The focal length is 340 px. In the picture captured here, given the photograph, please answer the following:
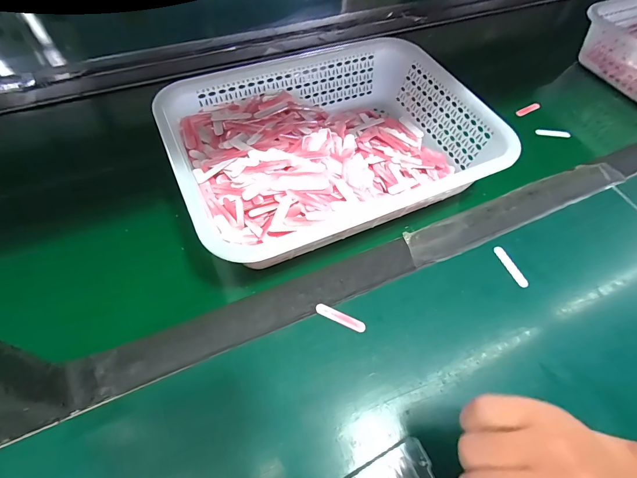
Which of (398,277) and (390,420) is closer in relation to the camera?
(390,420)

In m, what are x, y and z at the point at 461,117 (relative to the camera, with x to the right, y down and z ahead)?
(0.181, -0.154, 0.432)

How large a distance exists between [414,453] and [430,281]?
0.526ft

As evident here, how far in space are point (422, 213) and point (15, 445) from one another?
0.45 m

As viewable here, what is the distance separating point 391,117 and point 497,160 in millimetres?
186

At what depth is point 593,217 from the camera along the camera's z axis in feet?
1.39

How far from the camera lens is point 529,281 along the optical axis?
372 mm

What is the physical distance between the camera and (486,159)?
16.24 inches

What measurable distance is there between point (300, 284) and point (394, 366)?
0.12m

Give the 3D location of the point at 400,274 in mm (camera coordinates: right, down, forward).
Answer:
(88, 38, 366)

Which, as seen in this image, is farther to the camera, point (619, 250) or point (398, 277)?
point (619, 250)

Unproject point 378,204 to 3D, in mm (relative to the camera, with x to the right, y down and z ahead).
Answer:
(64, -37, 366)

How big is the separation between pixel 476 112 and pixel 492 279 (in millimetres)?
202

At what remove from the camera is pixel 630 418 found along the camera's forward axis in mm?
314

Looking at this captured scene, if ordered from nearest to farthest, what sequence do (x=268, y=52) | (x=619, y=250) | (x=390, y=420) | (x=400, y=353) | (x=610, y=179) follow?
(x=390, y=420) < (x=400, y=353) < (x=619, y=250) < (x=610, y=179) < (x=268, y=52)

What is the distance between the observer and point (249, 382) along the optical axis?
0.30 metres

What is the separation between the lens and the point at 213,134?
0.40 meters

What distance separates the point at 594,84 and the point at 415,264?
21.03 inches

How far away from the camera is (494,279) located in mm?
373

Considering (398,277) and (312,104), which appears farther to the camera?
(312,104)

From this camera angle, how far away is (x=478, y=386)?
31.0cm

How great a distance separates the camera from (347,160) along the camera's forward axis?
0.37 m

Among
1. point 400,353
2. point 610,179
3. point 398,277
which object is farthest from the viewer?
point 610,179
